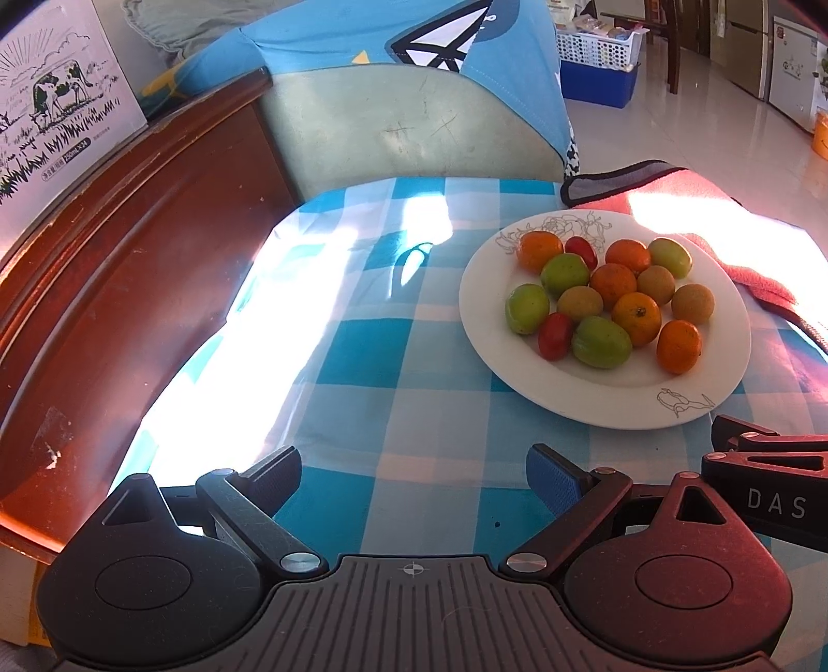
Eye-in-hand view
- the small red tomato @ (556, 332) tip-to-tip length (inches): 1.1
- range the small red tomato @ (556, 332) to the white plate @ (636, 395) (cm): 5.9
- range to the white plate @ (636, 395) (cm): 18.4
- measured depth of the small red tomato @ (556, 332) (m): 0.210
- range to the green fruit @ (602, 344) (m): 0.193
